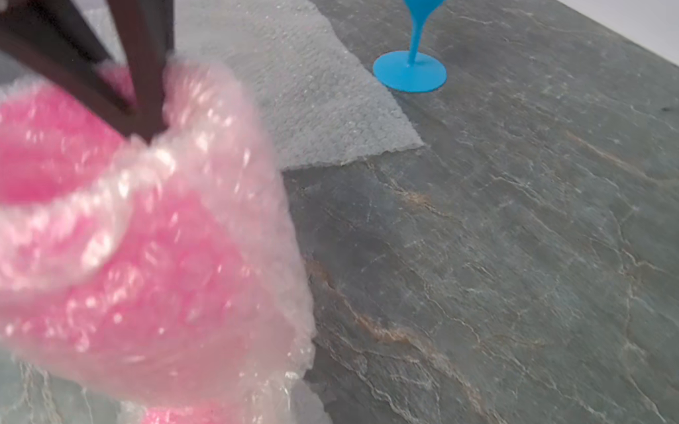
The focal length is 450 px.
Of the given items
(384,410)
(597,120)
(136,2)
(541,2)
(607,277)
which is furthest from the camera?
(541,2)

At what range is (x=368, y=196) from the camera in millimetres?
348

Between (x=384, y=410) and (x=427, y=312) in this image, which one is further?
(x=427, y=312)

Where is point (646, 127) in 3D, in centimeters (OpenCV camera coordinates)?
(27.1, -7.1, 43.5)

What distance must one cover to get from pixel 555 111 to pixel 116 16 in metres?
0.42

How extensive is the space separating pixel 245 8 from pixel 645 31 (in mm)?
474

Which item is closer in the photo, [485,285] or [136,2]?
[136,2]

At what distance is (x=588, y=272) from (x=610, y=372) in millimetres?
68

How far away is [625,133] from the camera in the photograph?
42.7 centimetres

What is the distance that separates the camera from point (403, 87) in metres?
0.45

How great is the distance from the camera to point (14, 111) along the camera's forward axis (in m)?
0.12

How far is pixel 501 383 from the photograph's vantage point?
0.859 ft

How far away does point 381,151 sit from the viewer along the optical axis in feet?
1.24

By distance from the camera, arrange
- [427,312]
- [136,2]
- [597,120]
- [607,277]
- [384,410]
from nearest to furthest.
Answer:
1. [136,2]
2. [384,410]
3. [427,312]
4. [607,277]
5. [597,120]

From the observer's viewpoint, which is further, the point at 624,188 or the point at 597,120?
the point at 597,120

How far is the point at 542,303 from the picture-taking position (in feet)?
0.98

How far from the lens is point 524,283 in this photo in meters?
0.31

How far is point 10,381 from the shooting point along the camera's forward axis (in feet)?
0.76

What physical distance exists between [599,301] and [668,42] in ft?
1.28

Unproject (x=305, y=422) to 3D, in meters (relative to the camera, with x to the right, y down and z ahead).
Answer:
(-0.019, 0.103, 0.236)

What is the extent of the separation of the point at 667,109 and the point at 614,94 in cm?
4.5

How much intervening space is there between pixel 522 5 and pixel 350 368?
52.0 centimetres

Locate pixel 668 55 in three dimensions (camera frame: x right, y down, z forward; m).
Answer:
(0.366, -0.166, 0.549)
